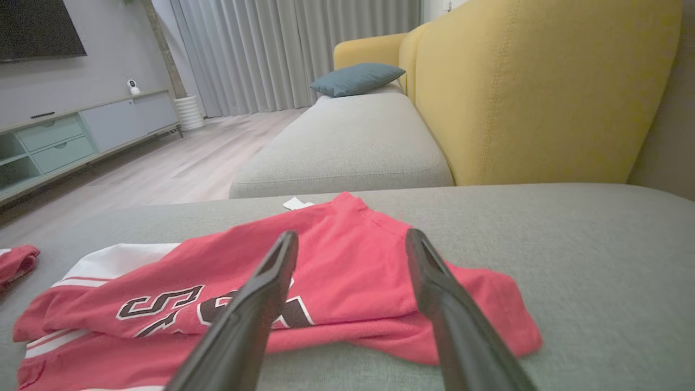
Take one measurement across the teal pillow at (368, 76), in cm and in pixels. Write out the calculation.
Actual size ~ 53.9 cm
Edges: (316, 91), (399, 68)
Size in the image = sqrt((399 - 316)**2 + (91 - 68)**2) = 86 px
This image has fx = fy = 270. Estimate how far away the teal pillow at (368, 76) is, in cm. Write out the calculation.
Depth = focal length * actual size / size in the image = 270 * 53.9 / 86 = 169.2 cm
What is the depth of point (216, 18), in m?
3.210
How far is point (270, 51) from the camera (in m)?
3.358
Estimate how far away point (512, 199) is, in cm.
36.7
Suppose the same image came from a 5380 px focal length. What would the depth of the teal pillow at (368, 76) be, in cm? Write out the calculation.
Depth = focal length * actual size / size in the image = 5380 * 53.9 / 86 = 3371.9 cm
